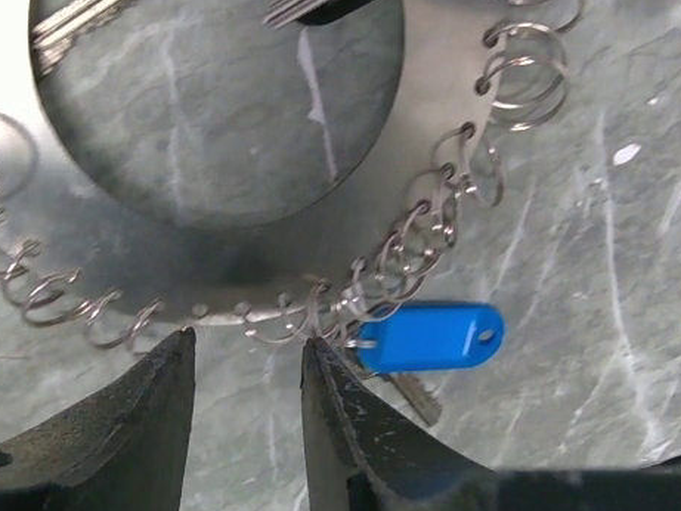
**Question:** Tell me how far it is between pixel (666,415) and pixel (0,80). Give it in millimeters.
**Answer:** 247 mm

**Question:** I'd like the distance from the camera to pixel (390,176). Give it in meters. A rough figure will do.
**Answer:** 0.17 m

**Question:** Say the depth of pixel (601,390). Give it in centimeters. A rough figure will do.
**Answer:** 23 cm

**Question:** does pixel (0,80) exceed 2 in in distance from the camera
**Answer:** yes

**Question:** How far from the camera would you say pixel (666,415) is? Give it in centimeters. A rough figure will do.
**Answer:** 25 cm

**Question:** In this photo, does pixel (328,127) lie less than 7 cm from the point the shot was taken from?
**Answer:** no

